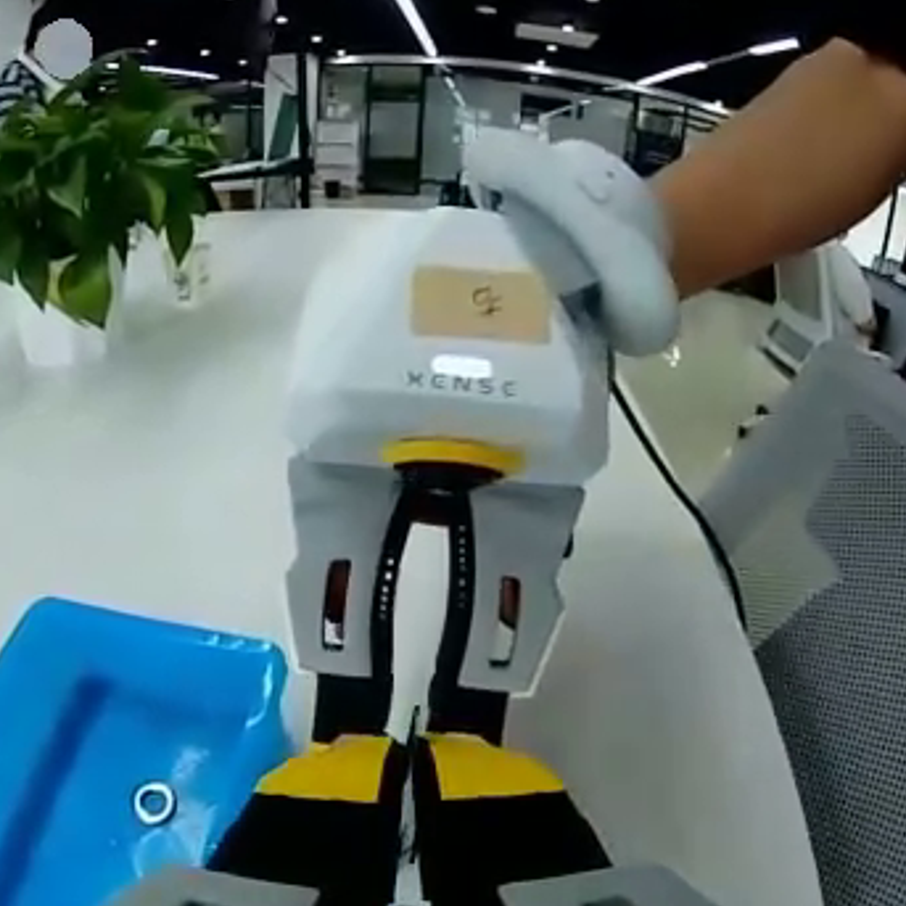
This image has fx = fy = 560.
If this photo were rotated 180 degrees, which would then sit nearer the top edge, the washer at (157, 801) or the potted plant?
the washer
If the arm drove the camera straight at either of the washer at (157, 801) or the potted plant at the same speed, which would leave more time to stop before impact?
the potted plant
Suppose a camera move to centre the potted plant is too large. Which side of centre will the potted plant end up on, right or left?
right
